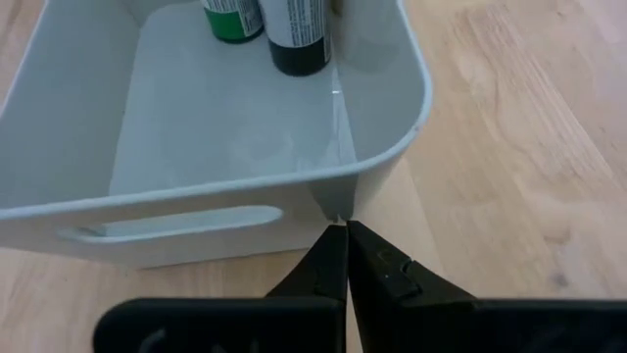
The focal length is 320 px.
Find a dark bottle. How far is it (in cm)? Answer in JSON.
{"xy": [295, 18], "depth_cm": 15.3}
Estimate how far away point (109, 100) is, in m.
0.17
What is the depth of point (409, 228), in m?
0.14
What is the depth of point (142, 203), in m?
0.08
